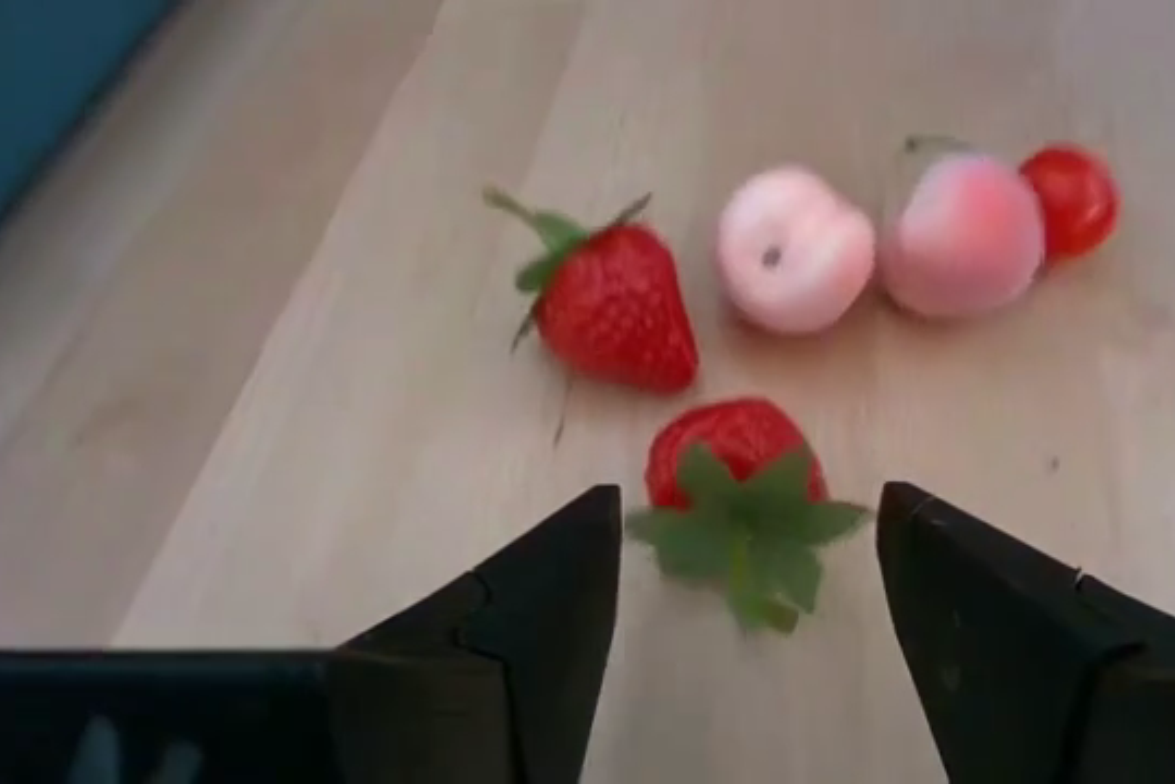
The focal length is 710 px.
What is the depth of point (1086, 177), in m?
0.150
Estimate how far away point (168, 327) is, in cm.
16.7
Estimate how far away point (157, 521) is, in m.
0.143
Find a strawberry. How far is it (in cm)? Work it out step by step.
Location: (605, 312)
Edge pixels: (534, 300), (675, 272)
Span in the image = √((675 - 534)² + (300 - 272)²) = 144 px
Actual span ≈ 2.8 cm
Depth = focal length · actual span / span in the image = 710 · 2.8 / 144 = 13.8 cm
